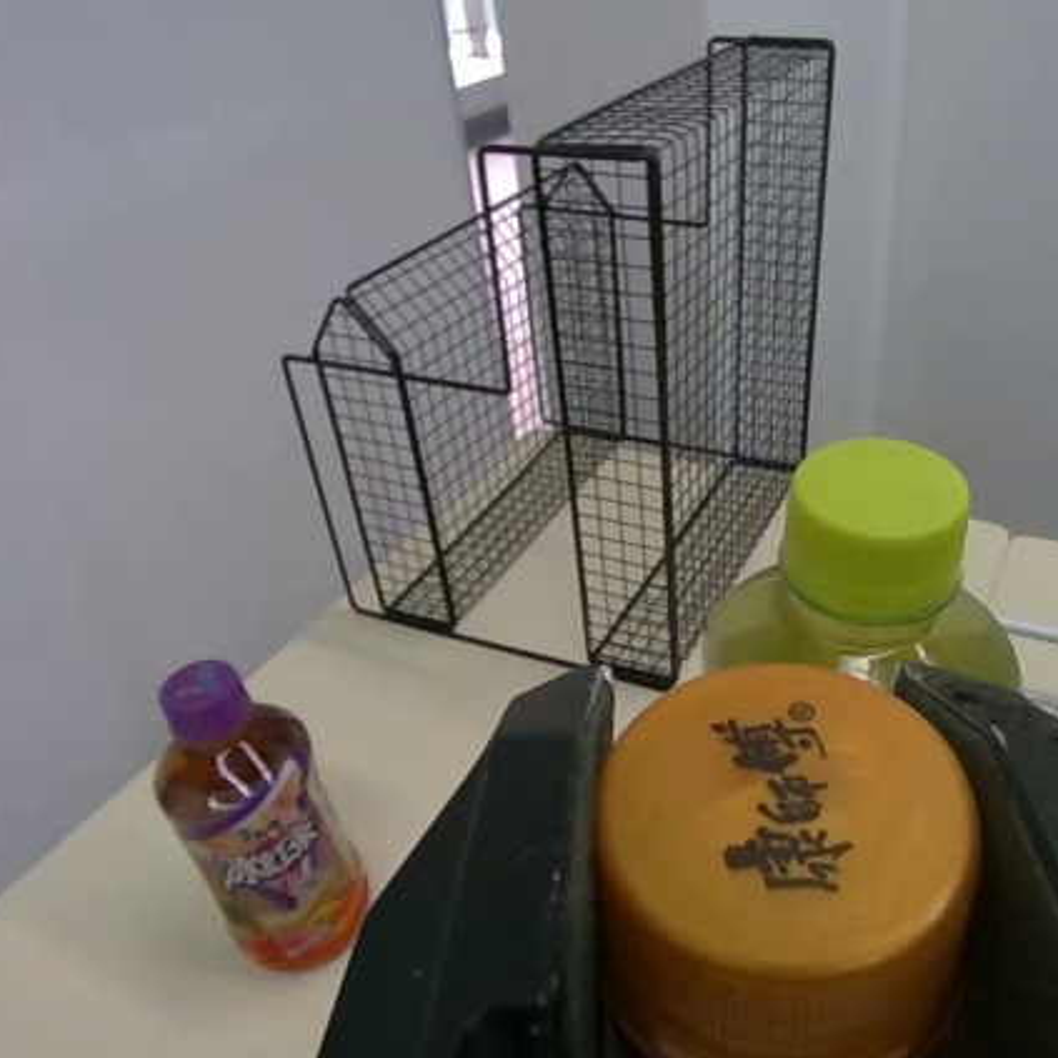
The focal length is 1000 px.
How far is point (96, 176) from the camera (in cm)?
59.4
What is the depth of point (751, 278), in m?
0.720
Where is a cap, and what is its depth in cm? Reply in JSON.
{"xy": [876, 518], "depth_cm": 14.7}
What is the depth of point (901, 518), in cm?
14.7
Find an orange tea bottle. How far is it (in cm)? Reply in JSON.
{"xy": [243, 799], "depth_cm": 38.0}
